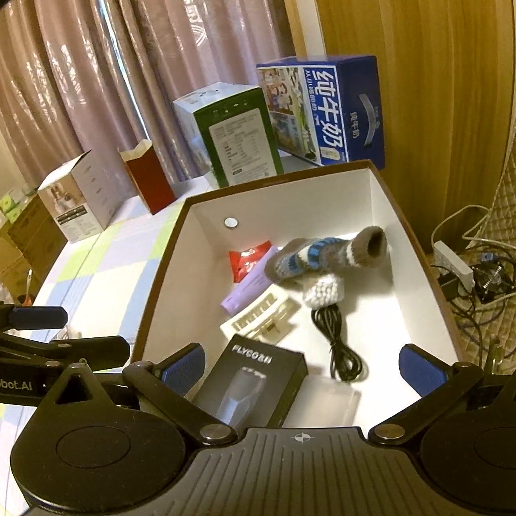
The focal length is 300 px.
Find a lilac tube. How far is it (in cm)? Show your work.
Position in the image: (255, 283)
Opposite edges: (246, 274), (264, 291)
Apparent size = sqrt((264 - 246)**2 + (291 - 274)**2) = 25 px
Real size ~ 3.1 cm
Distance from the camera = focal length * real size / apparent size = 300 * 3.1 / 25 = 37.2 cm
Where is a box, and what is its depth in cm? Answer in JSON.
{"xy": [323, 103], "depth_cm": 44.1}
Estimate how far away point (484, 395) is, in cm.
7.2
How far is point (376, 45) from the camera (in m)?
0.463
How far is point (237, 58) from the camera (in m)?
1.073
